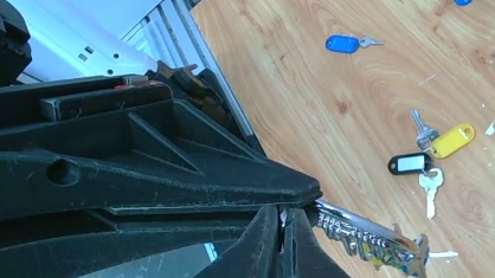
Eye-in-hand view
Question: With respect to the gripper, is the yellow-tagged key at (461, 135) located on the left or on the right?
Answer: right

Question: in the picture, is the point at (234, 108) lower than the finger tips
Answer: no

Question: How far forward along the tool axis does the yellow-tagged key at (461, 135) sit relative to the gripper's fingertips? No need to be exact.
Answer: 10 inches

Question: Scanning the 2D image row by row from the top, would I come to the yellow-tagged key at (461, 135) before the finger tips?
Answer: yes

